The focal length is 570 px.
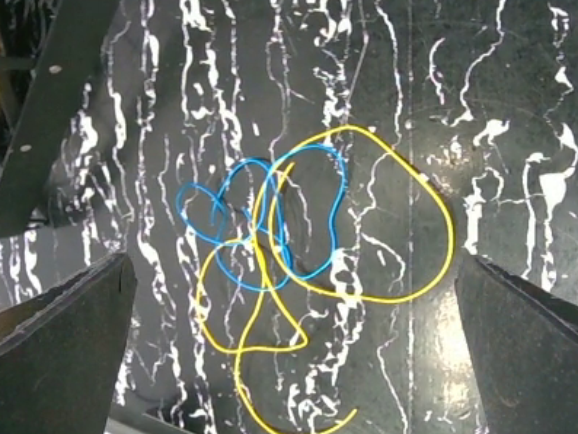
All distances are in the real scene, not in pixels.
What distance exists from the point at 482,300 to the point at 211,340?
1.352 feet

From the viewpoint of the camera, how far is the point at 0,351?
8.6 cm

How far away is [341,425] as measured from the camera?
1.459 ft

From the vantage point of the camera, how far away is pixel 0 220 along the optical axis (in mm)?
594

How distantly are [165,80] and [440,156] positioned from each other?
25.8 cm

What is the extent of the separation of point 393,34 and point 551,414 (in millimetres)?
309

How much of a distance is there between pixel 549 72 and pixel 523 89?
1.7cm

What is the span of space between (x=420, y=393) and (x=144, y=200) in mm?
300

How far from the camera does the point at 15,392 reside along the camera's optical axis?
0.089 m

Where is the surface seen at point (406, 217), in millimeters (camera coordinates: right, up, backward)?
(79, 0, -381)

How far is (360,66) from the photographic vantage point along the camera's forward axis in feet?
1.253

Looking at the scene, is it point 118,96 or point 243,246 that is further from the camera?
point 118,96

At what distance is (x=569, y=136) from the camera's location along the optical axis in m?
0.312

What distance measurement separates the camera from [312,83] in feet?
1.335

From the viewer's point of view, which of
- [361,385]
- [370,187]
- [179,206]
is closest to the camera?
[370,187]

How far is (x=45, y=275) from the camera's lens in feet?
2.187

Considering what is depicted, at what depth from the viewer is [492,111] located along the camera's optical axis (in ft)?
1.099

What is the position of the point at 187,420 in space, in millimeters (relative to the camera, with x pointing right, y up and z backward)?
(-98, -195, -556)

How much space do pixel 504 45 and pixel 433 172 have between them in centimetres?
8.8

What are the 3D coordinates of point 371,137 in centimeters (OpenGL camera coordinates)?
(5.7, 5.4, -38.6)

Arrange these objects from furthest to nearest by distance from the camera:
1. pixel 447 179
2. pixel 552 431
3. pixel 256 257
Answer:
pixel 256 257, pixel 447 179, pixel 552 431

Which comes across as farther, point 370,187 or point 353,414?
point 353,414

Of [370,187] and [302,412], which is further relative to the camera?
[302,412]
